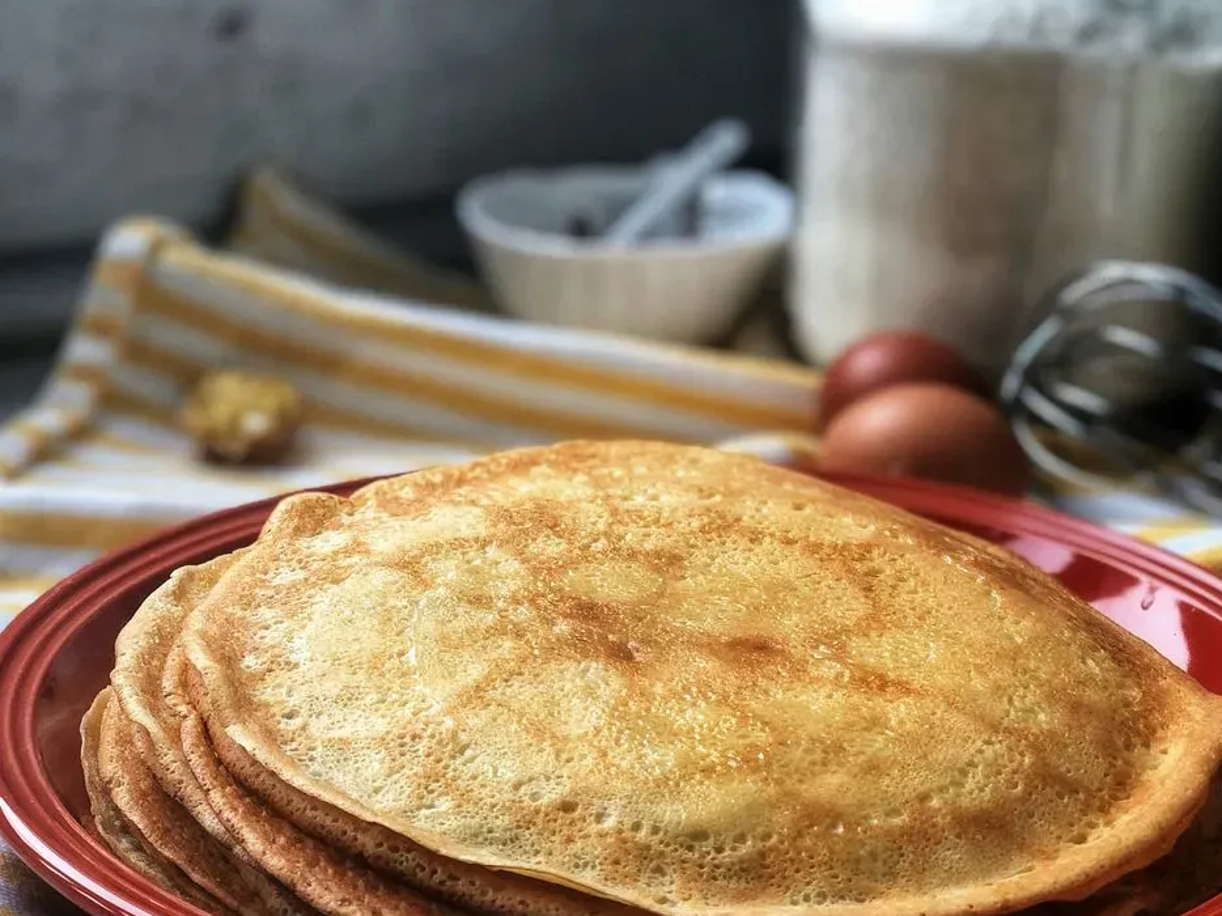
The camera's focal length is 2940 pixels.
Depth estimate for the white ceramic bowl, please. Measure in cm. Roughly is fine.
95
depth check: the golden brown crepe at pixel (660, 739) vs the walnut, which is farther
walnut
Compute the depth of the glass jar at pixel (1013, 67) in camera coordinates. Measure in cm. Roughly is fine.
87
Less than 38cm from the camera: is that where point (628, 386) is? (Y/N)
N
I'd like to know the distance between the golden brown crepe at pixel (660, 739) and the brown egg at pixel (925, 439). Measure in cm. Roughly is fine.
24
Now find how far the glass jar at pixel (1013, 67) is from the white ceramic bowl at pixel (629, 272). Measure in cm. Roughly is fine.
15
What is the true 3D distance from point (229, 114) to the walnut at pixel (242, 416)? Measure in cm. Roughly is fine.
19
